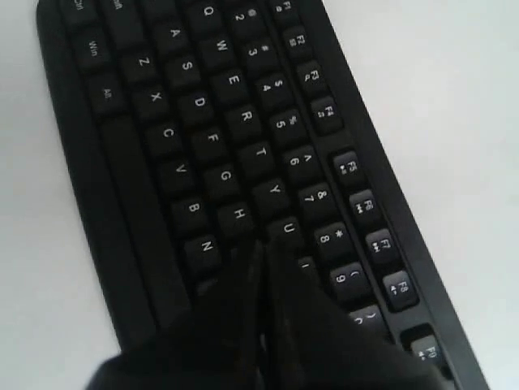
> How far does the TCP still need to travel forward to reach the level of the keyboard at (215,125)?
0.082 m
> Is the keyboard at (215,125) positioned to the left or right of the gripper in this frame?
left
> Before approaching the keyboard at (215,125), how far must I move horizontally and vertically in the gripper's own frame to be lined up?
left by 0.021 m, up by 0.032 m
